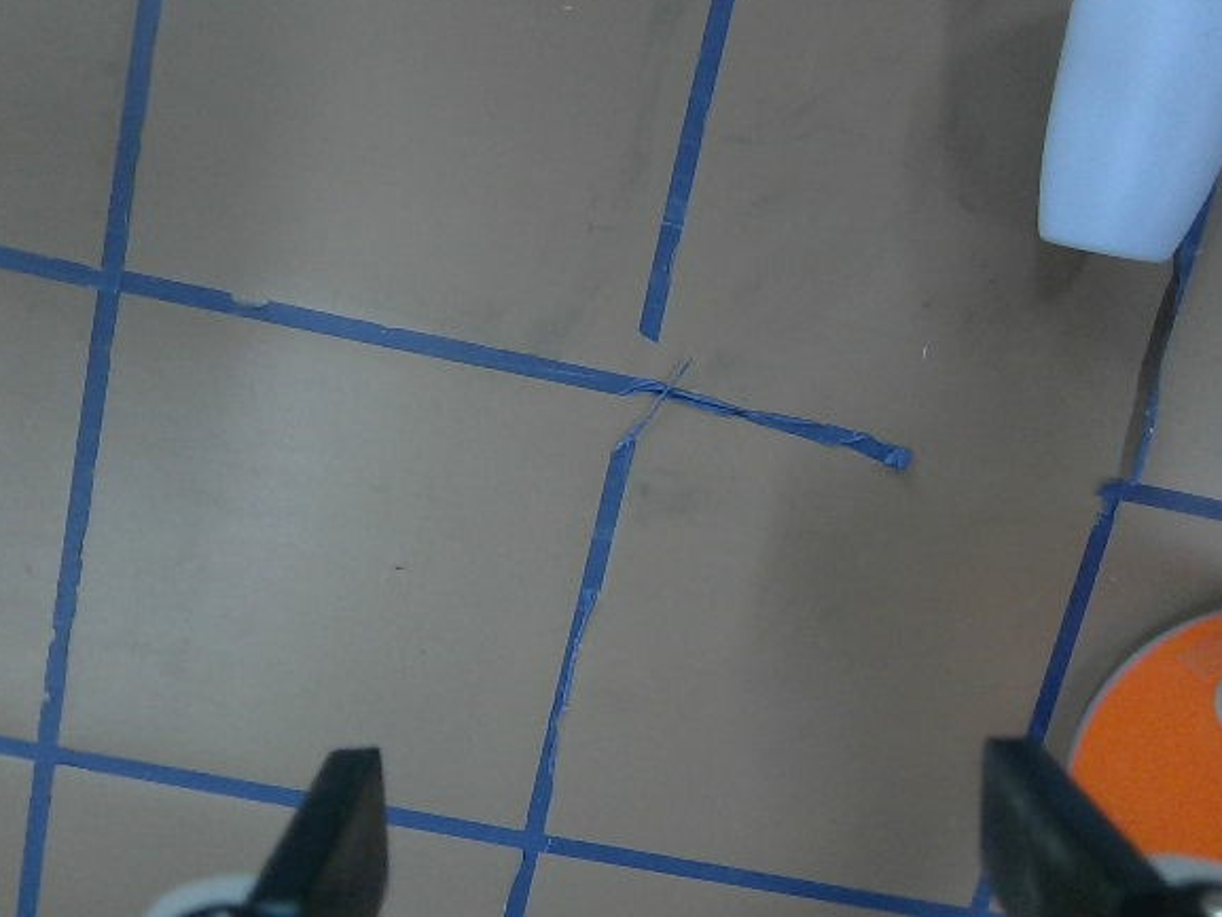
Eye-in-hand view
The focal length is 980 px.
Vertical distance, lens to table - 452 mm
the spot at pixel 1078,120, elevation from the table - 45 mm
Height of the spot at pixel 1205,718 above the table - 25 mm
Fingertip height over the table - 303 mm
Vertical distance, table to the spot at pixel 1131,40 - 59 mm
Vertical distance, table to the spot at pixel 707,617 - 0 mm
